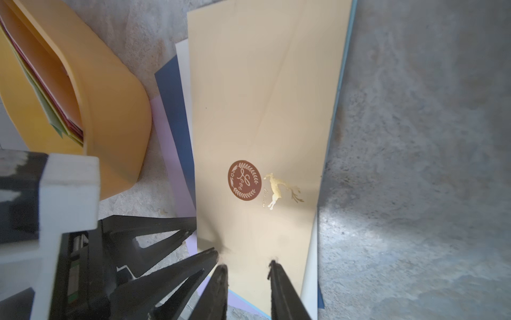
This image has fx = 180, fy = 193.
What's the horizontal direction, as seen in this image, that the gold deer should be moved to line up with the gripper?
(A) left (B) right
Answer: (A)
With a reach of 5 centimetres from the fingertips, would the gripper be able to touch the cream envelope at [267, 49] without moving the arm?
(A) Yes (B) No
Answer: (B)
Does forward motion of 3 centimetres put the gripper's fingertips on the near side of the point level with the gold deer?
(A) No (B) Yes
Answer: (B)
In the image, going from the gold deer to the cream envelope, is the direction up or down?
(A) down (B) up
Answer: (B)
